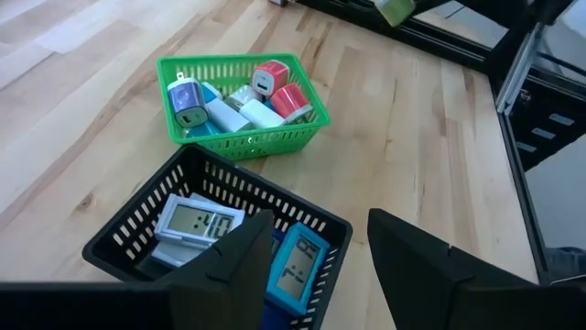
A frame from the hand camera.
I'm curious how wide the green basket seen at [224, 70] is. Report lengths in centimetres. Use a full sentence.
From the image, the width of the green basket seen at [224, 70] is estimated at 15.2 centimetres.
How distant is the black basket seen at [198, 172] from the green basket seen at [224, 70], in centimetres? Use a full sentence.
From the green basket seen at [224, 70] to the black basket seen at [198, 172] it is 13.1 centimetres.
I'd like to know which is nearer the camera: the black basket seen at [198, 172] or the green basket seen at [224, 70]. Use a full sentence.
Between the black basket seen at [198, 172] and the green basket seen at [224, 70], the one closer to the camera is the black basket.
